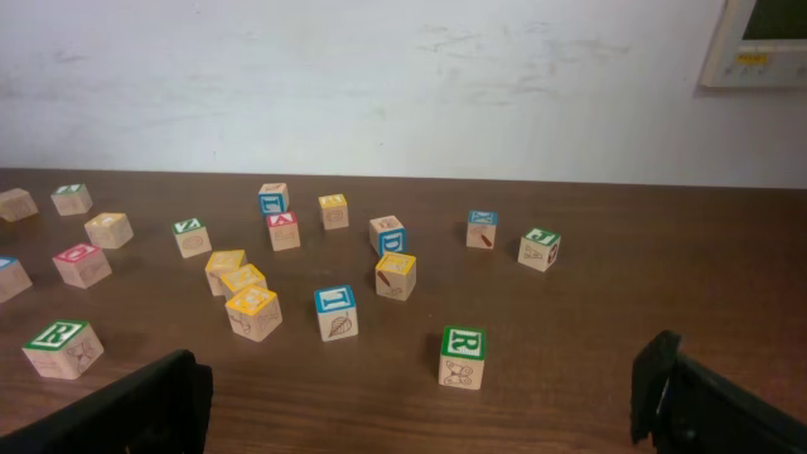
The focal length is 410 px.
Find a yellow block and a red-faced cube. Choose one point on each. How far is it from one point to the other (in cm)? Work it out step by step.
Yellow block: pixel (396, 262), depth ≈ 38.1 cm
Red-faced cube: pixel (82, 265), depth ≈ 39.7 cm
Offset across the image ≈ 30.8 cm
Depth offset = 39.7 − 38.1 = 1.6 cm
Total distance = √(offset across the image² + depth offset²) = √(30.8² + 1.6²) = 30.8 cm
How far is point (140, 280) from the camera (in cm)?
41.4
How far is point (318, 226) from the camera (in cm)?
50.9
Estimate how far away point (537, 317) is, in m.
0.364
